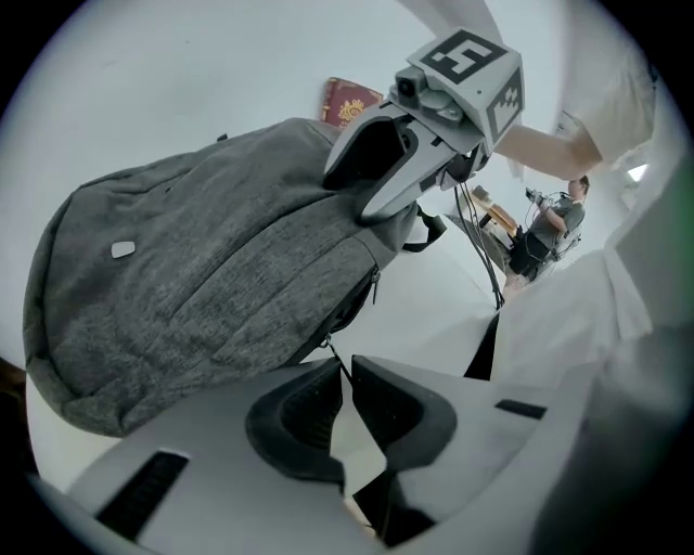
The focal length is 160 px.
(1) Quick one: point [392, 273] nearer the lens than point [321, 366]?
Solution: No.
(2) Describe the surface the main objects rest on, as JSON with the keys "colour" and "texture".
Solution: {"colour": "white", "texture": "smooth"}
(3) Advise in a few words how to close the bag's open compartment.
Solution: Hold the fabric steady and pull the zipper.
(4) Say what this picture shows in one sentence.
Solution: A gripper with black-and-white markers reaches over a grey backpack on a white surface, with a dark red booklet behind it, another gripper's jaws in the foreground and a person in the background.
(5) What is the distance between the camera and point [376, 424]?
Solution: 2.8 in.
